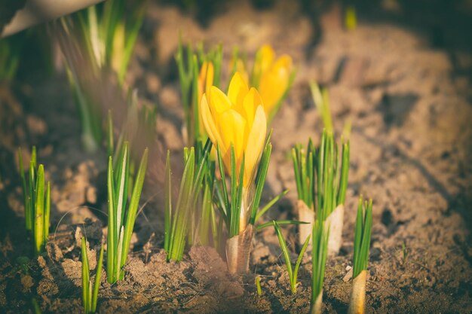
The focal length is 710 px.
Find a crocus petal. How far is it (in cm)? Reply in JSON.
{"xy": [255, 144], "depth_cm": 26.4}
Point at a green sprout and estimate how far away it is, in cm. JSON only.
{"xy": [120, 211], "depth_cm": 27.8}
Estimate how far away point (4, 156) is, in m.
0.36
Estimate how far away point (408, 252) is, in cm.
31.3
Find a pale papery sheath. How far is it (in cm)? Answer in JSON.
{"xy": [335, 230], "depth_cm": 31.2}
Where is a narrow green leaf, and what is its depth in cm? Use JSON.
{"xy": [111, 225], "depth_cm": 27.1}
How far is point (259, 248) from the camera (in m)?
0.32
